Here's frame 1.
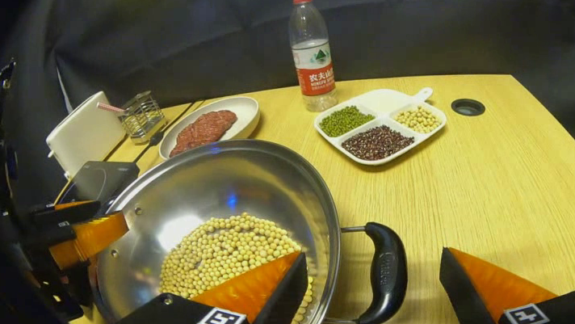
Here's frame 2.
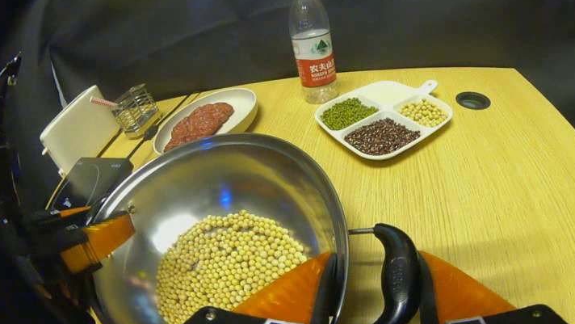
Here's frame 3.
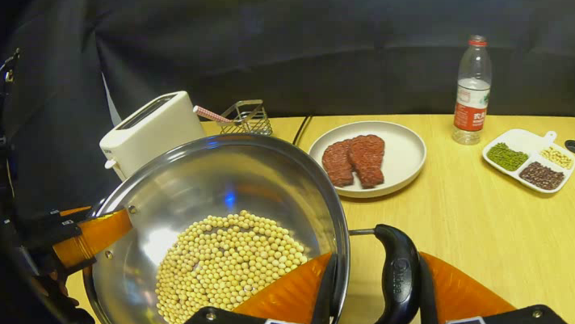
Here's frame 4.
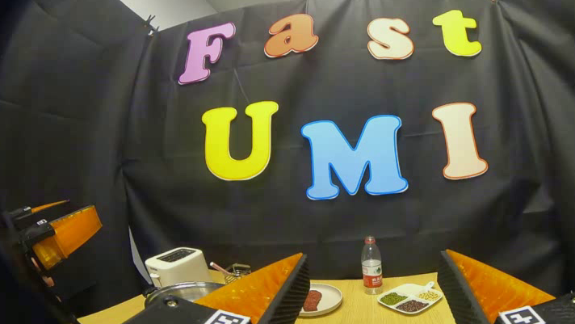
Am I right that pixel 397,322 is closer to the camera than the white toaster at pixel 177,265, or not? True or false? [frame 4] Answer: true
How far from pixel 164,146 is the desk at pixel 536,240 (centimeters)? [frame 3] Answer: 62.3
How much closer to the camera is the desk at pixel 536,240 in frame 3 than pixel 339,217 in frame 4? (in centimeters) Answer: 67.2
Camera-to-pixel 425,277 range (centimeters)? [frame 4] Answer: 70.5
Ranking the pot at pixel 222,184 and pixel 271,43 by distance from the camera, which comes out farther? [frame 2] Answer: pixel 271,43
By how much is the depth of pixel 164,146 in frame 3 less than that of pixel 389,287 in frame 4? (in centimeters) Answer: 24.3
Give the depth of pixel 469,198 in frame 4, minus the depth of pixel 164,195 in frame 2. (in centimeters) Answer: 44.0
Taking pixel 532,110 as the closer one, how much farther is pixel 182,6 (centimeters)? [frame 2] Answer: 24.6
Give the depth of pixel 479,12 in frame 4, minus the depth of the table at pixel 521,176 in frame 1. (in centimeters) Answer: 55.4
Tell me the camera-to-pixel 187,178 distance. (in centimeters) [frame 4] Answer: 103.8
